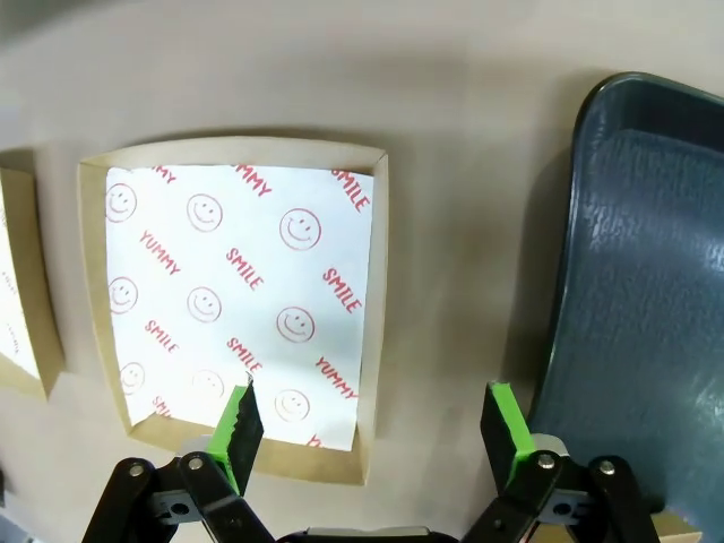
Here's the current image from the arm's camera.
> i need the depth for the empty paper-lined box seen at (236, 282)
A rough figure will do.
18 centimeters
> need distance the empty paper-lined box seen at (236, 282) to pixel (318, 296)
A rough figure will do.
4 centimeters
> Say the depth of pixel (364, 123). A rough figure will do.
15 centimeters
> At what distance from the camera does pixel (62, 230) appear? A rough figure will do.
19 centimeters
> What's the camera's distance to pixel (117, 405)? A rough figure will do.
18 centimeters
